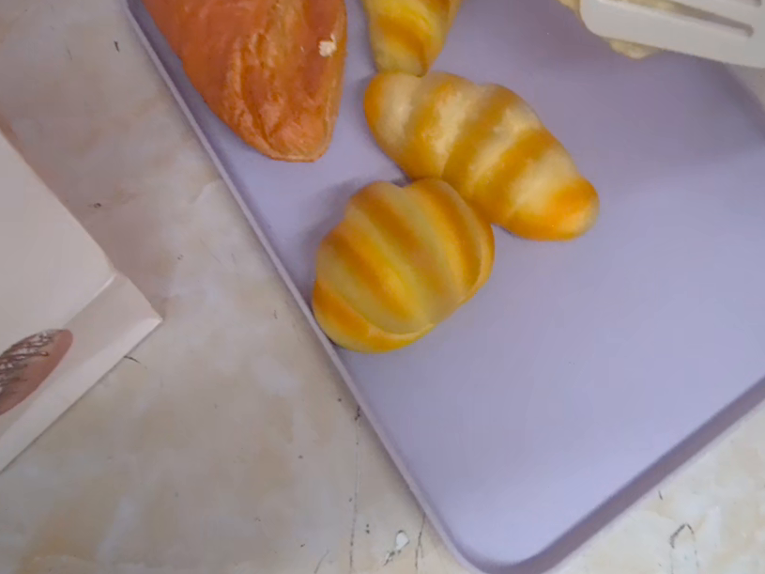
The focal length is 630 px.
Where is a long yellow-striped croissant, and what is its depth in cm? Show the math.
Pixel: (459, 132)
Endpoints: (370, 82), (597, 211)
Span in pixels = sqrt((597 - 370)^2 + (211 - 82)^2) = 261 px
Actual span ≈ 12.8 cm
Depth = focal length * actual span / span in pixels = 630 * 12.8 / 261 = 30.9 cm
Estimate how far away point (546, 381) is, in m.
0.30
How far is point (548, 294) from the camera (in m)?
0.32
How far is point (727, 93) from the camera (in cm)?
36.2
